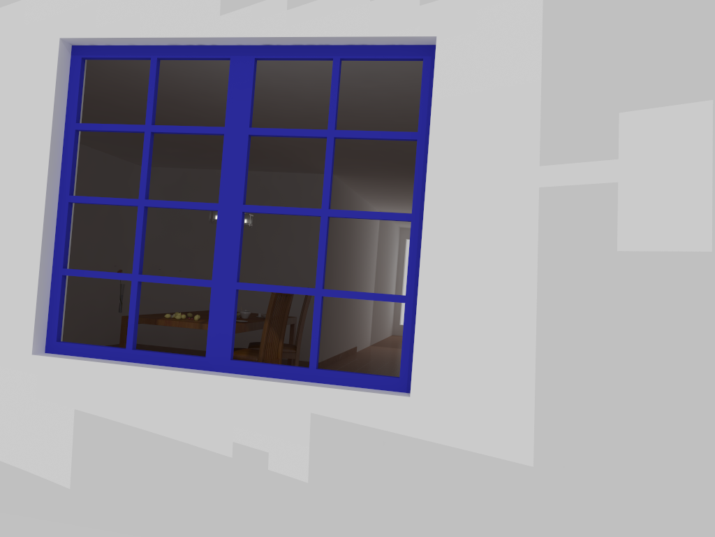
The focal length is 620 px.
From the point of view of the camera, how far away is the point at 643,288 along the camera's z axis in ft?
7.47

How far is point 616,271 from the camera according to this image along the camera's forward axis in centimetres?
230

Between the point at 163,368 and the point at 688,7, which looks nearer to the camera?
the point at 688,7

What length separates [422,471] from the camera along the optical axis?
7.91 feet

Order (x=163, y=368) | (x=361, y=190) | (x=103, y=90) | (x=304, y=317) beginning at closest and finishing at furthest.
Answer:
(x=163, y=368) < (x=103, y=90) < (x=304, y=317) < (x=361, y=190)

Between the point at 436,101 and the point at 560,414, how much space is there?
51.1 inches

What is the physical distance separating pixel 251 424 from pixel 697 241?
72.9 inches

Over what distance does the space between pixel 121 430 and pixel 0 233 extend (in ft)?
3.49

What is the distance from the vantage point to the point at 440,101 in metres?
2.45

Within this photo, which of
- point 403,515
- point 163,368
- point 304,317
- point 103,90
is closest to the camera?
point 403,515

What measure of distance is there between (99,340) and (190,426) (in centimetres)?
575

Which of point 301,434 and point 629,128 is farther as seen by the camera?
point 301,434

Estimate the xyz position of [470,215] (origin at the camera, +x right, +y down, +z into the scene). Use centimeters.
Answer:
(44, -21, 241)

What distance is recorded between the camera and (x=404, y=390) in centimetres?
252

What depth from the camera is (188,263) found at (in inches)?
325

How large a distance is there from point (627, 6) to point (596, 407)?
1502mm

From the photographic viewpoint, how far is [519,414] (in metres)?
2.35

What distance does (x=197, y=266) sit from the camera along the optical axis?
8.22 meters

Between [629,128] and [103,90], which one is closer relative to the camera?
[629,128]

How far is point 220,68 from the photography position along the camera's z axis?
4.13 m

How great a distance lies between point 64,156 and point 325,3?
1384 mm

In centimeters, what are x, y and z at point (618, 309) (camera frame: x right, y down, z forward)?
(97, 15, 229)

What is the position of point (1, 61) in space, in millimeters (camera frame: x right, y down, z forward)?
(-1645, -952, 2858)
